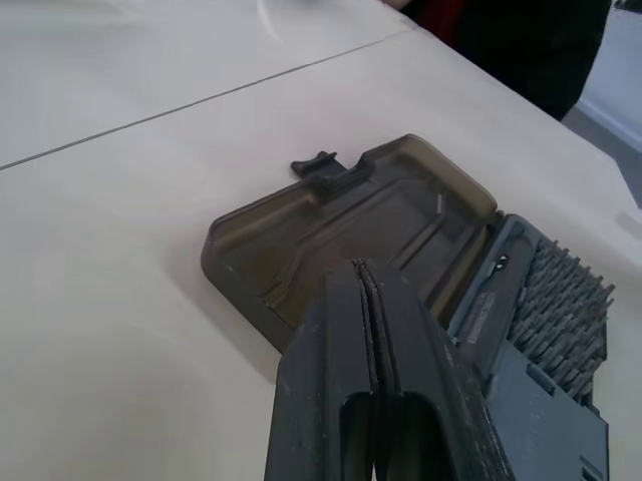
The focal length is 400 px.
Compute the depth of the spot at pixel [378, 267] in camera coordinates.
Looks like 3.3in.
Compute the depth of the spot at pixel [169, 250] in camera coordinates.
Looks like 5.9in.
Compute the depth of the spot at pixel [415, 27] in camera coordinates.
Looks like 24.5in.
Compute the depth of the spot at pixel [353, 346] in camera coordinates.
Looks like 2.5in.
